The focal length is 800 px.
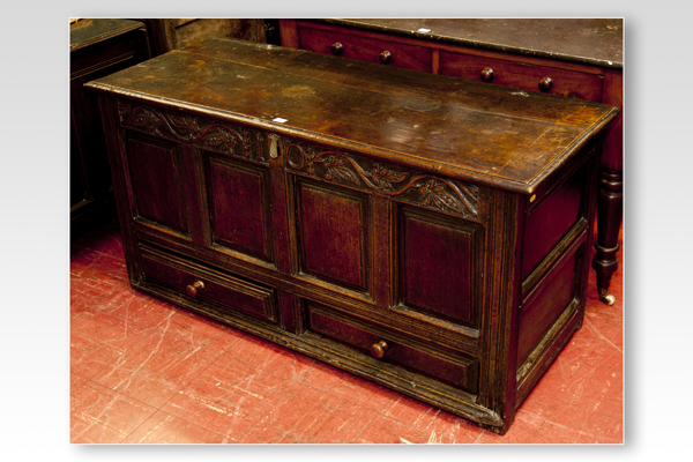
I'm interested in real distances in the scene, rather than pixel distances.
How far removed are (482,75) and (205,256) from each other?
50.8 inches

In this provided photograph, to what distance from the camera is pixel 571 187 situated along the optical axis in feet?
8.77

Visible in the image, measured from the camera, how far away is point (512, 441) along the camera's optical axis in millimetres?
2637

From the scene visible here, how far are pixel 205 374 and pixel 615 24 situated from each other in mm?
2052

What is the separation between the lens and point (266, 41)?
14.8ft

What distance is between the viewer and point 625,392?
2309 mm

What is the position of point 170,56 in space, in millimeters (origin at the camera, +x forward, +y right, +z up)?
(3283, -720, 716)

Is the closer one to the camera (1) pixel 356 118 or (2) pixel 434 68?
(1) pixel 356 118

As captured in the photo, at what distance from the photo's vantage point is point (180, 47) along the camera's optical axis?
3.66 metres

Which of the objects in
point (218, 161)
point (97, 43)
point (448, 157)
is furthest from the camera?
point (97, 43)

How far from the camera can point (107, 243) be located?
12.6ft

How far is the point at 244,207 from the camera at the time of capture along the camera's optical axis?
2.93 metres

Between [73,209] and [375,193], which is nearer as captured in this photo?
[375,193]

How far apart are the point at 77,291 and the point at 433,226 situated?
177cm

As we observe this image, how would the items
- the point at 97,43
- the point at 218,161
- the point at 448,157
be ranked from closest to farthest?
the point at 448,157 < the point at 218,161 < the point at 97,43

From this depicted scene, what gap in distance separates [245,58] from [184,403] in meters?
1.37

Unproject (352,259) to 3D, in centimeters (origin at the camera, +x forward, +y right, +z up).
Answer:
(274, 2, -10)

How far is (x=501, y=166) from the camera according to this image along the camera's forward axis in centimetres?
232

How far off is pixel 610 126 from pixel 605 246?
0.54 m

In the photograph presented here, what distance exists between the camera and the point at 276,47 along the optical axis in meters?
3.32

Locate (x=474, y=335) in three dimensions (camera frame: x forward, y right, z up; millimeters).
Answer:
(2576, 410, -335)

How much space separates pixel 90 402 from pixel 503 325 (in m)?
1.48

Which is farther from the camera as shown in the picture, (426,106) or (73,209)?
(73,209)
